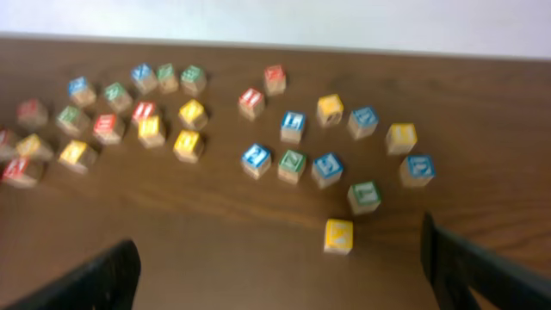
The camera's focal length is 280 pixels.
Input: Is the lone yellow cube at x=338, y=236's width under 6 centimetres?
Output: yes
